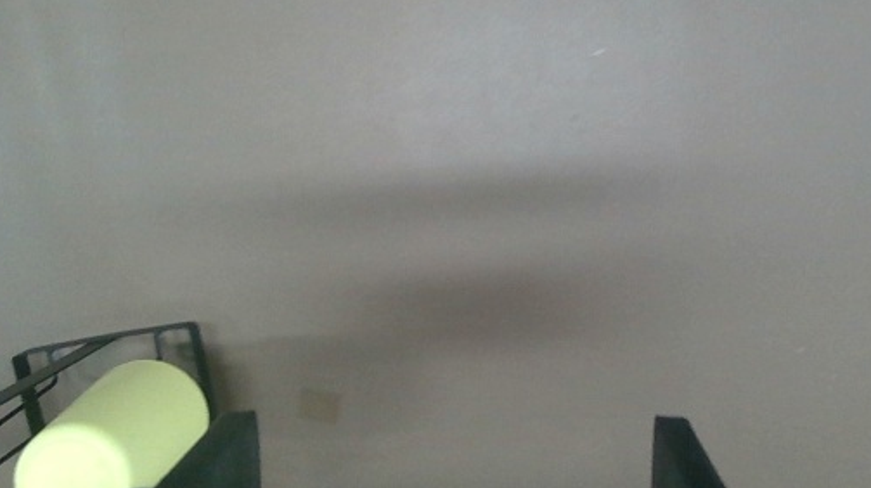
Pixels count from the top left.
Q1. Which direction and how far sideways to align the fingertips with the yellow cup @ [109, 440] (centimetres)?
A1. Left by 19.3 cm.

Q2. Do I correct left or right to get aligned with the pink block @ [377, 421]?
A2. Not in view.

